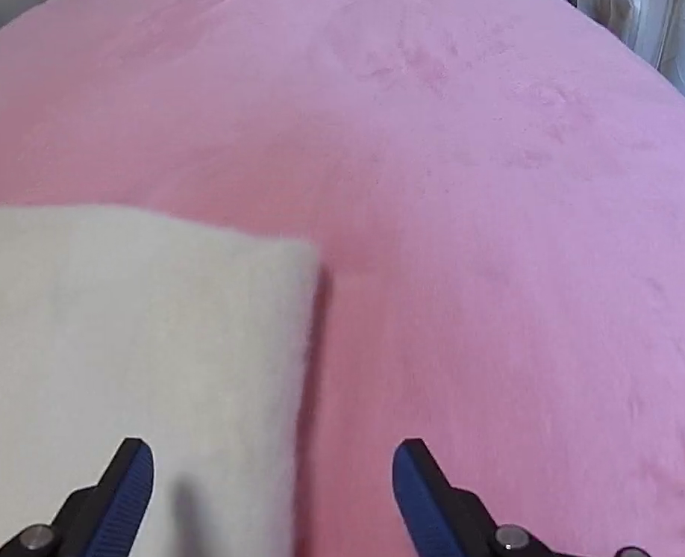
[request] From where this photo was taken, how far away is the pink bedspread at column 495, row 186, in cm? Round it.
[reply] The distance from the camera to the pink bedspread at column 495, row 186 is 21 cm.
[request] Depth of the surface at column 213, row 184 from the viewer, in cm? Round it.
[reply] The estimated depth of the surface at column 213, row 184 from the camera is 24 cm.
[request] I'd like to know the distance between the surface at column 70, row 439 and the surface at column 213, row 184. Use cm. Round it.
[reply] The surface at column 213, row 184 lies at a distance from the surface at column 70, row 439 of about 15 cm.
